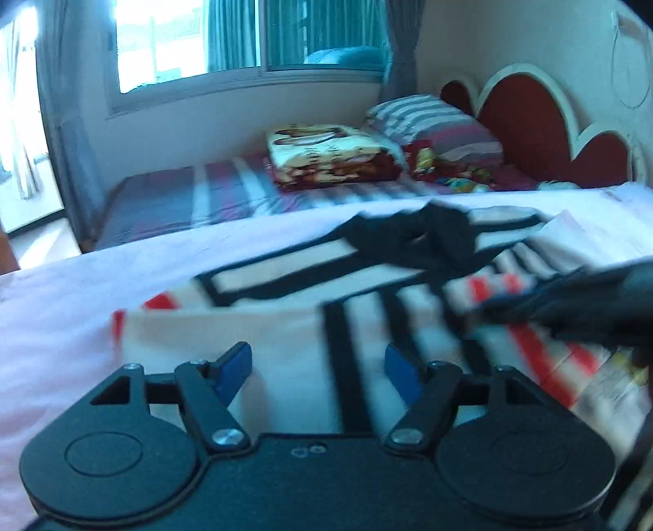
Operator: Which is the more distant of the spot at pixel (228, 201) and the spot at pixel (240, 92)?
Robot: the spot at pixel (240, 92)
Operator: how far away is the spot at pixel (552, 175) from the camera in this shot
Robot: 43.8in
Operator: Tell me how far into the scene the spot at pixel (249, 176) sits, measured from the camera.
Robot: 47.5in
